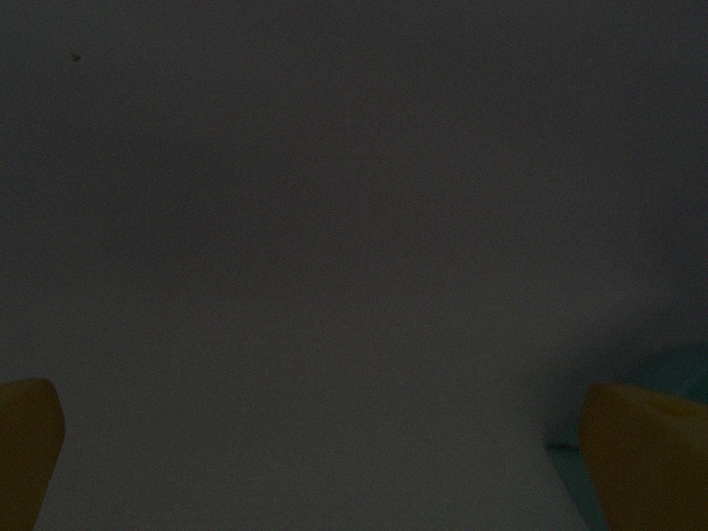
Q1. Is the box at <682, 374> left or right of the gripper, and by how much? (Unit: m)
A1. 0.173 right

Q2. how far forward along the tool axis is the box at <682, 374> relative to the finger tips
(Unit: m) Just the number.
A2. 0.125

